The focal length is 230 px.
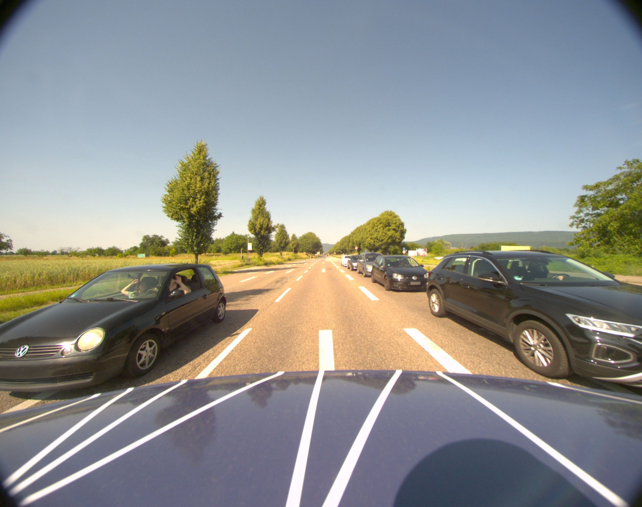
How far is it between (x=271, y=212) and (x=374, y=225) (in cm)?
4886

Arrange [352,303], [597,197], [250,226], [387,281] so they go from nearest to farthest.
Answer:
[352,303] < [387,281] < [597,197] < [250,226]

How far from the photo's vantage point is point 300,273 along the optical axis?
1952cm

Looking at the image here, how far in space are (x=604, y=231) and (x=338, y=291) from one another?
2902 centimetres

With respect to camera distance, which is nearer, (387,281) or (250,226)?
(387,281)

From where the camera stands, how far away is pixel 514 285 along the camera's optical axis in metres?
4.15

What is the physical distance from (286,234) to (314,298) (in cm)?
5162

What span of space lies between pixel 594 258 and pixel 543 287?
92.0 ft

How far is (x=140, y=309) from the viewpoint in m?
3.46

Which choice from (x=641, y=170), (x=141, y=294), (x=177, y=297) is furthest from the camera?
(x=641, y=170)

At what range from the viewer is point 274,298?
8768 millimetres

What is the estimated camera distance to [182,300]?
4.07m

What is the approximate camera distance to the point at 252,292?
1037 cm

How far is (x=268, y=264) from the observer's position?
39.8m

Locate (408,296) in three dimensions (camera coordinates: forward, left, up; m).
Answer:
(8.60, -3.29, -1.61)

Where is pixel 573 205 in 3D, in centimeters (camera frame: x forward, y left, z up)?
(2533, -2811, 529)

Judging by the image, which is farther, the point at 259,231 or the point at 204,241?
the point at 259,231

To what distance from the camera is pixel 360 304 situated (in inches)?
293

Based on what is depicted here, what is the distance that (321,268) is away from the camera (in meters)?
25.8

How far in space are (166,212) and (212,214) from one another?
3.25 m

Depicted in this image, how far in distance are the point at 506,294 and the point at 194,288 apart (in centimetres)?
540

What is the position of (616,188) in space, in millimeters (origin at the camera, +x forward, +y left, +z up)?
(21004, -27285, 5996)

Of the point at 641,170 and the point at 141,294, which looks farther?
the point at 641,170
